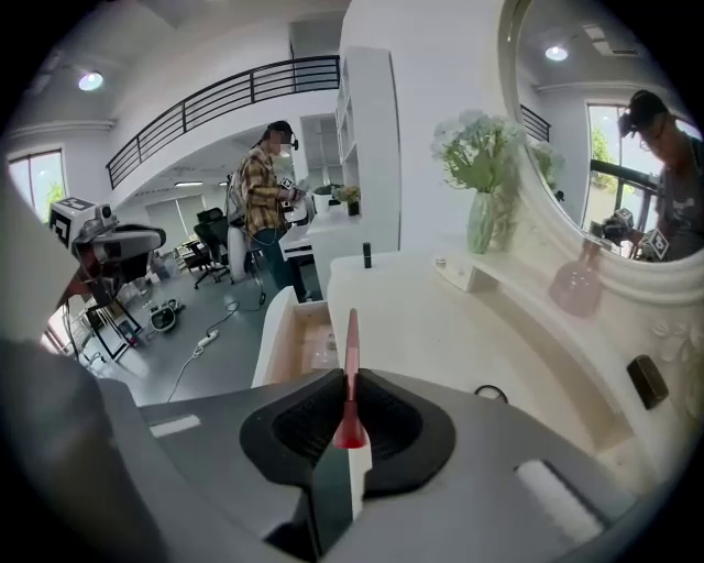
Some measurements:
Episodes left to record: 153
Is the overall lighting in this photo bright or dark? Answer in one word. Bright
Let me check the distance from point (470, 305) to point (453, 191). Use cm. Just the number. 42
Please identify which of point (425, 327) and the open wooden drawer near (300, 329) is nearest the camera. point (425, 327)
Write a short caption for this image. A gripper holds a slim reddish object while a person in a plaid shirt works in the background.
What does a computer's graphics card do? It processes and produces the images that are shown on the screen.
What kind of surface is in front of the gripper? It is a pale, cream-white dressing table with a mirror.
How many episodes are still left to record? 153 episodes
